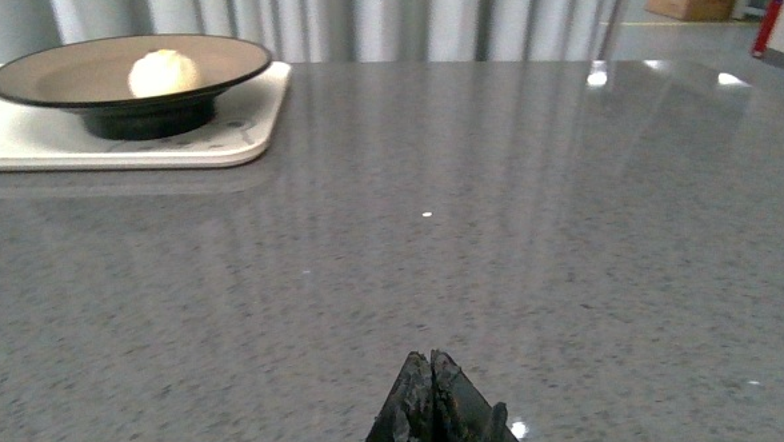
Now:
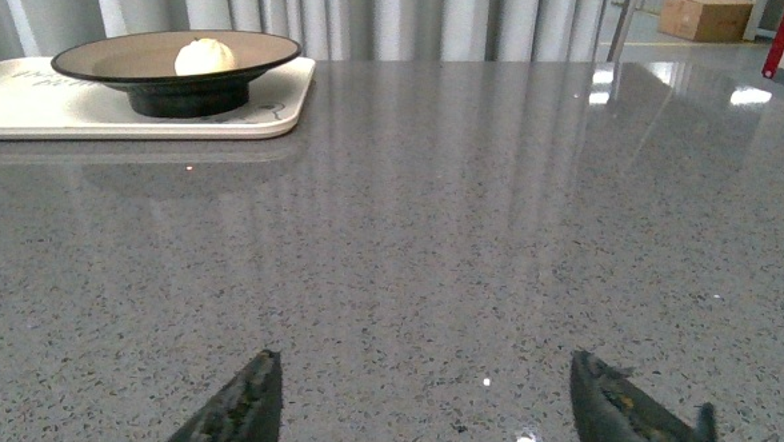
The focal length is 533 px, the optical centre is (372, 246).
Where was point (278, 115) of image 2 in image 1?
[247, 135]
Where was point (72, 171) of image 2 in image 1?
[10, 214]
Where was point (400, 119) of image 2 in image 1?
[383, 137]
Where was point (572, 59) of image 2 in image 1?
[567, 58]
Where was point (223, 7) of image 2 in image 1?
[189, 7]
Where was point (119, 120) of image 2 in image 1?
[70, 145]
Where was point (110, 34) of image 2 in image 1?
[64, 36]
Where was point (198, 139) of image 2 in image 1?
[157, 168]
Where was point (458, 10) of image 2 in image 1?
[444, 6]
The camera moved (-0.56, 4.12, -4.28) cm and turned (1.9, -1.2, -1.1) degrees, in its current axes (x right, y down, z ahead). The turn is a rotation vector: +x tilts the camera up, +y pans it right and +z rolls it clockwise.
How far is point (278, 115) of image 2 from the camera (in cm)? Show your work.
In image 1: (247, 135)
Lens distortion: small
Without the rotation = (247, 135) rotated by (-1.9, 1.2, 1.1) degrees = (261, 152)
Shift in y = 152 - 115 = 37 px
Pixels from centre = 152 - 246 = -94 px
Depth = (focal length * move down - pixels from centre * move ahead) / shift = (533 * 4.12 - (-94) * (-4.28)) / 37 = (2195.96 - 402.32) / 37 = 1793.64 / 37 = 48.5 cm
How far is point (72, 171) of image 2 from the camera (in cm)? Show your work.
In image 1: (10, 214)
Lens distortion: small
Without the rotation = (10, 214) rotated by (-1.9, 1.2, 1.1) degrees = (27, 225)
Shift in y = 225 - 171 = 54 px
Pixels from centre = 225 - 246 = -21 px
Depth = (focal length * move down - pixels from centre * move ahead) / shift = (533 * 4.12 - (-21) * (-4.28)) / 54 = (2195.96 - 89.88) / 54 = 2106.08 / 54 = 39.0 cm
